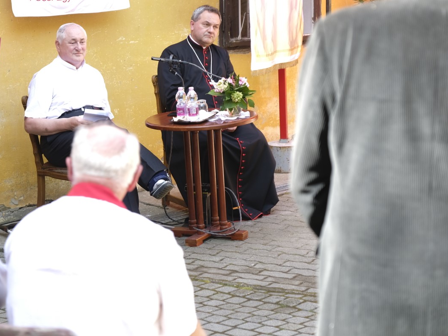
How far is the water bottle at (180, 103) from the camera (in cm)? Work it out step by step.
Endpoints: (180, 86), (182, 117)
Actual span ≈ 19.2 cm
Span in pixels = √((182 - 180)² + (117 - 86)²) = 31 px
Focal length ≈ 1580 px
Depth = focal length × actual span / span in pixels = 1580 × 19.2 / 31 = 978.6 cm
